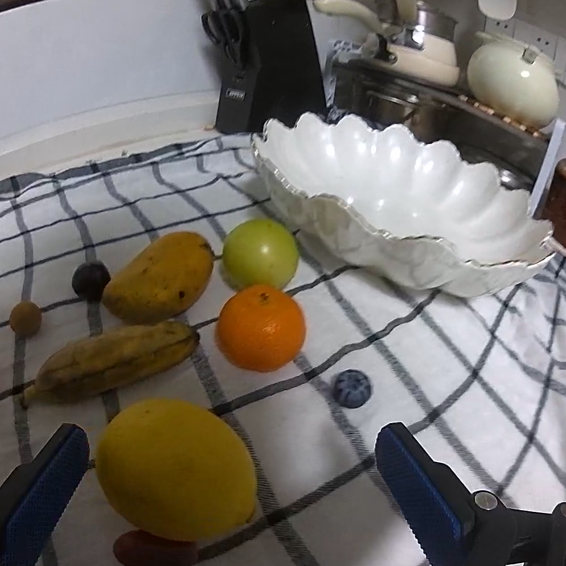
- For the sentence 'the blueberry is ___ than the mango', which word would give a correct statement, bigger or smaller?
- smaller
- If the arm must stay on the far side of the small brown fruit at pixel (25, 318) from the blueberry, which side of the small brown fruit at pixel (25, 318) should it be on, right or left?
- left
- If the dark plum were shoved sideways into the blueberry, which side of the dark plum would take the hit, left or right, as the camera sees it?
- right
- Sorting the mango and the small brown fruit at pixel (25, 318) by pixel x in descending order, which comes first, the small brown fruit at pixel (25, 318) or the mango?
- the mango
